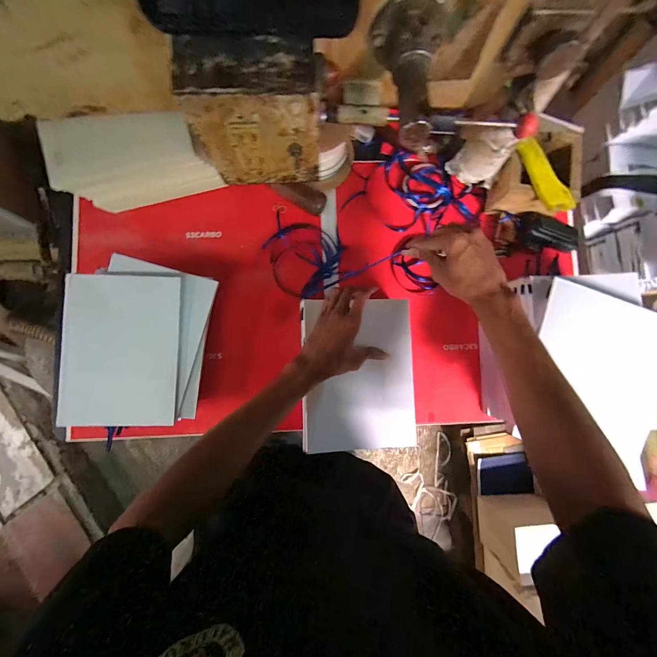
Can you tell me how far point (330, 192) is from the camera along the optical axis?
55.6 centimetres

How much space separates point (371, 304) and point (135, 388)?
0.464 m

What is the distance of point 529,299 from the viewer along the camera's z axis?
1.453 feet

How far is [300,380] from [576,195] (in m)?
0.534

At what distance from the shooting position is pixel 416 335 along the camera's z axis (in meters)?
0.557

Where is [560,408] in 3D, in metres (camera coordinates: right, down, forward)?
(0.224, 0.077, 0.284)

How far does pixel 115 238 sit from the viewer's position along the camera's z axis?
0.544 m

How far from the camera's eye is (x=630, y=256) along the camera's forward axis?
112.8cm

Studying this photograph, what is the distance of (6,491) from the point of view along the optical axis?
1079mm

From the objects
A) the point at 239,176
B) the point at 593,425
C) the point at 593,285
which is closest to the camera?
the point at 593,425

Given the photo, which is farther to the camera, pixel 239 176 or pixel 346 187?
pixel 346 187

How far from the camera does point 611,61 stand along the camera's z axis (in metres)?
1.083

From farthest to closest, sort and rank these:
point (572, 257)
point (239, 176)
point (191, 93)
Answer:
point (572, 257), point (239, 176), point (191, 93)

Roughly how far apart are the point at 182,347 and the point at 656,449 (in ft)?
5.138

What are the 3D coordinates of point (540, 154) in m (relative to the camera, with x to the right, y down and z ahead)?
(0.336, -0.276, 0.468)

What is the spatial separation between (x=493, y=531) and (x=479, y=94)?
130.4 cm

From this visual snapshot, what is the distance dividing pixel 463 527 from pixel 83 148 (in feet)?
5.150

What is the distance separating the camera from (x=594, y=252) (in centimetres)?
124.0

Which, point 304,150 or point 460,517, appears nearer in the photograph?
point 304,150

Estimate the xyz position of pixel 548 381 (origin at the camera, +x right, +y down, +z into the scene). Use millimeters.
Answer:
(218, 53, 293)

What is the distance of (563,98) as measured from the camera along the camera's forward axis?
4.099 feet

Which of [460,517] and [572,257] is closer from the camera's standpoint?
[572,257]

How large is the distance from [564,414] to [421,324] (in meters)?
0.291
